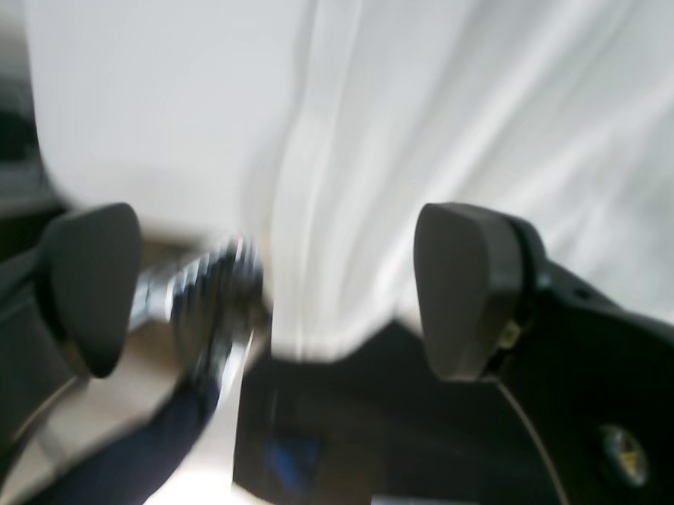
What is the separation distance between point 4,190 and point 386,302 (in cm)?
108.6

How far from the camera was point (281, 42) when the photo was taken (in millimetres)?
212

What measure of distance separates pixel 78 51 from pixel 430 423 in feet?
1.77

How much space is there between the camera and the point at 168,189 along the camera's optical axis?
24.7 cm

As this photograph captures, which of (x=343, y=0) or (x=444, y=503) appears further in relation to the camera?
(x=444, y=503)

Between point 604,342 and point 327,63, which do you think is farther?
point 327,63

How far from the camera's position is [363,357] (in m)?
0.55

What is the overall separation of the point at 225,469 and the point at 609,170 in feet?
2.18

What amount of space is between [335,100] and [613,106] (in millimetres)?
120

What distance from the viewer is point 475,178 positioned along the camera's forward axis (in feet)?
0.67

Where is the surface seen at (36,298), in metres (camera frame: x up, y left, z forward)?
(-0.008, 0.054, 0.068)

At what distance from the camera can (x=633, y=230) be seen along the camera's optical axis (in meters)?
0.19

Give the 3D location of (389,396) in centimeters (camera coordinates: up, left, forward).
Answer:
(-18.9, -6.6, 54.9)

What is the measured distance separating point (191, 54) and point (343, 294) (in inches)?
6.34

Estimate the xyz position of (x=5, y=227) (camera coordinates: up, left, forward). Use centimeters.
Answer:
(6.6, 86.4, 97.3)

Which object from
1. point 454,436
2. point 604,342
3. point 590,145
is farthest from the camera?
point 454,436

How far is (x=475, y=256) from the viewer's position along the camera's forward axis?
0.260 feet

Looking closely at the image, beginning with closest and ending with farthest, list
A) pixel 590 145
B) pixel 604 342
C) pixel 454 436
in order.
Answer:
pixel 604 342 < pixel 590 145 < pixel 454 436

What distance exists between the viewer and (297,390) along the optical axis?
22.91 inches

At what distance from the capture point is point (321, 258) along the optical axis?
231mm

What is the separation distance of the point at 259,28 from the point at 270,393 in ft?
1.65

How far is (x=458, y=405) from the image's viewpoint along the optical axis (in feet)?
1.73

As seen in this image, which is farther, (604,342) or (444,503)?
(444,503)
